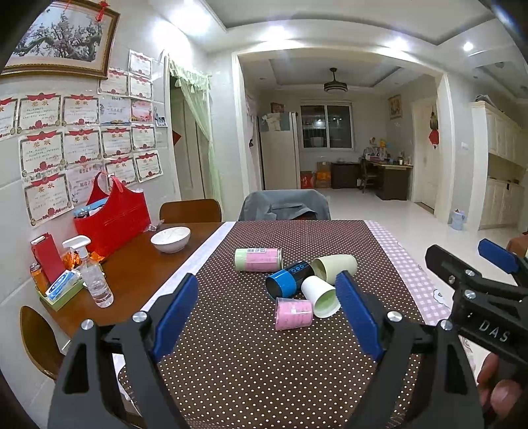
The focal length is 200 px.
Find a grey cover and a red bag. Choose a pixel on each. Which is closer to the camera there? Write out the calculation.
Grey cover: pixel (286, 204), depth ~ 115.5 cm
Red bag: pixel (123, 216), depth ~ 81.2 cm
Comparison: 81.2 < 115.5
Answer: red bag
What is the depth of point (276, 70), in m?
3.123
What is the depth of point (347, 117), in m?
4.302
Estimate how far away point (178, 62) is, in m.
1.362
